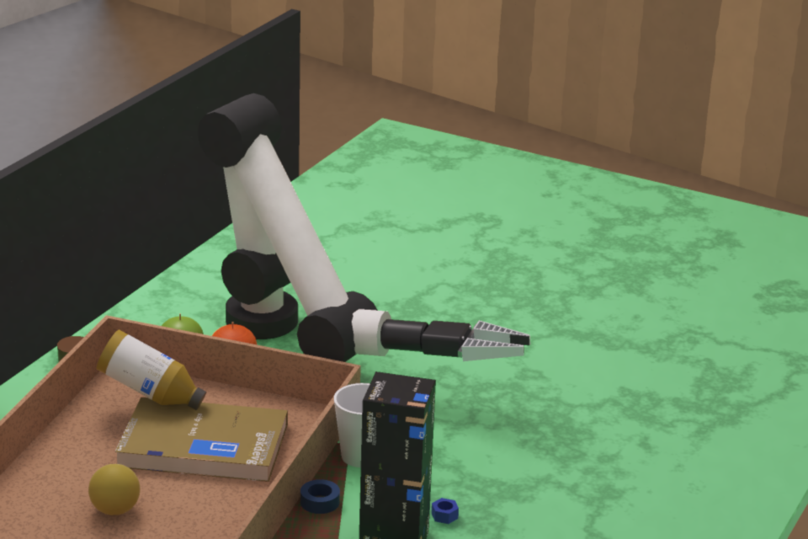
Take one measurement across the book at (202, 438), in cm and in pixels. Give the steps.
Actual span ≈ 21.6 cm
Edge pixels: (125, 431), (280, 446)
Span in pixels = sqrt((280 - 125)^2 + (446 - 431)^2) = 156 px
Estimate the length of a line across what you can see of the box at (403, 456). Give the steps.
Actual span ≈ 9.1 cm
Edge pixels: (361, 454), (432, 458)
Span in pixels = sqrt((432 - 361)^2 + (458 - 454)^2) = 71 px
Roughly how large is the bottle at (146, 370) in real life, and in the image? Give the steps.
Actual span ≈ 15.4 cm
Edge pixels: (104, 347), (202, 401)
Span in pixels = sqrt((202 - 104)^2 + (401 - 347)^2) = 112 px
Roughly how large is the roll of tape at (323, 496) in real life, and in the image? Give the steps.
Actual span ≈ 5.1 cm
Edge pixels: (300, 496), (339, 496)
Span in pixels = 339 - 300 = 39 px
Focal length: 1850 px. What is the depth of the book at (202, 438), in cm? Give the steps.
Distance from the camera = focal length * actual span / span in pixels = 1850 * 21.6 / 156 = 256.2 cm
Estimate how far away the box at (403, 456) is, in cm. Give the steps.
Distance from the camera = focal length * actual span / span in pixels = 1850 * 9.1 / 71 = 237.1 cm
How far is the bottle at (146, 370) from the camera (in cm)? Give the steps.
Distance from the camera = focal length * actual span / span in pixels = 1850 * 15.4 / 112 = 254.4 cm
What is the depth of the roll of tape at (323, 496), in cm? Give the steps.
Distance from the camera = focal length * actual span / span in pixels = 1850 * 5.1 / 39 = 241.9 cm
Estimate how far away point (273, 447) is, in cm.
252.2
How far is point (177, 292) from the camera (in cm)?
296.8
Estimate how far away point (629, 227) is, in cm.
323.5
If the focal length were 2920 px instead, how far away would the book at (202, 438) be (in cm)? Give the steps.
Distance from the camera = focal length * actual span / span in pixels = 2920 * 21.6 / 156 = 404.3 cm
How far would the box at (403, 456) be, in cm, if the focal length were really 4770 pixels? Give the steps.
Distance from the camera = focal length * actual span / span in pixels = 4770 * 9.1 / 71 = 611.4 cm
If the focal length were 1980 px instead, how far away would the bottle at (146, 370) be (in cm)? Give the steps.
Distance from the camera = focal length * actual span / span in pixels = 1980 * 15.4 / 112 = 272.2 cm
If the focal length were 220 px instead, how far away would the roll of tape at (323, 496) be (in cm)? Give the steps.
Distance from the camera = focal length * actual span / span in pixels = 220 * 5.1 / 39 = 28.8 cm
